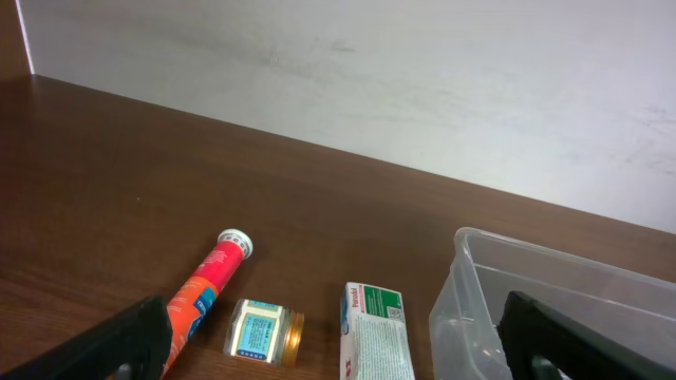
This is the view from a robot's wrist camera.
Q1. From the camera's point of view, is pixel (213, 127) or pixel (41, 260) farther away? Reply in plain English.
A1. From the camera's viewpoint, the farther of pixel (41, 260) and pixel (213, 127) is pixel (213, 127).

Q2. Is it pixel (361, 360) or pixel (476, 362) that's closer to the camera? Reply in plain English.
A2. When pixel (361, 360) and pixel (476, 362) are compared by distance to the camera, the closer is pixel (476, 362).

Q3. How far off is pixel (20, 95) from whoever took this picture (centimeters)? Reply in plain English.
A3. From the viewpoint of this photo, pixel (20, 95) is 51.8 cm away.

Q4. what depth is pixel (624, 303) at
Report lengths in centimeters. Reply in plain English.
A4. By my estimate, pixel (624, 303) is 29.9 cm from the camera.

Q5. depth from camera for pixel (324, 349)
Report lengths in centimeters. Reply in plain English.
A5. The image puts pixel (324, 349) at a depth of 27.5 cm.

